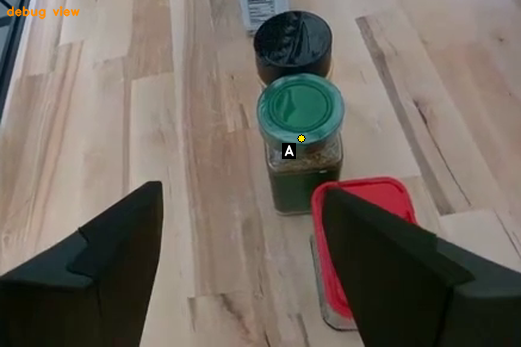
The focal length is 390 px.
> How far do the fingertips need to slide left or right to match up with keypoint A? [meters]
0.035 meters to the right.
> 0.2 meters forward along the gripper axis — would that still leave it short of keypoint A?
No.
